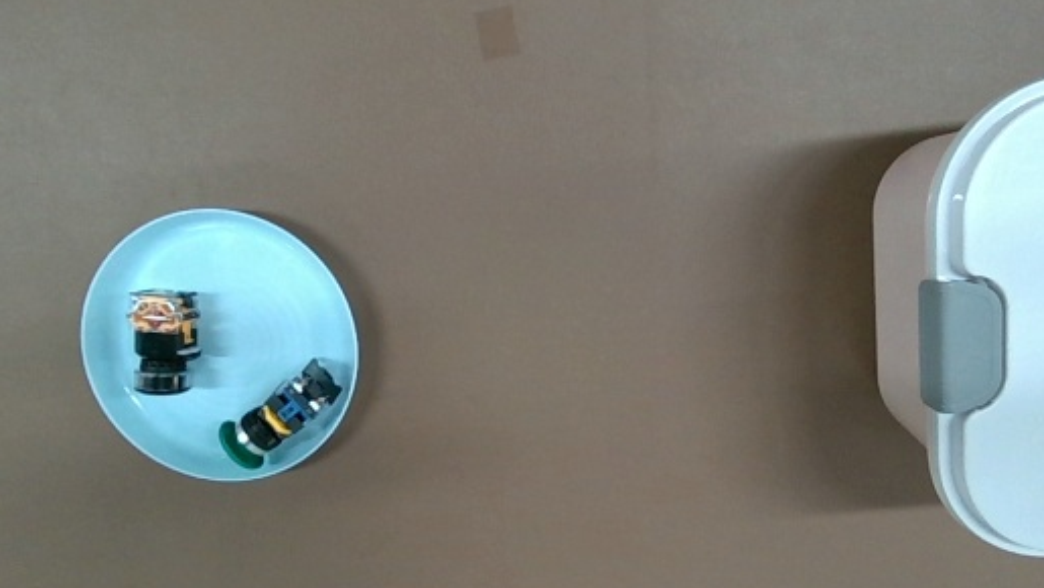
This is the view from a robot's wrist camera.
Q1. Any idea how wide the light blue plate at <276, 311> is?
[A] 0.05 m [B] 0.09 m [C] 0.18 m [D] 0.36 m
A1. [C]

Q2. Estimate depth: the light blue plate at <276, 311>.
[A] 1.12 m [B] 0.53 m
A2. [B]

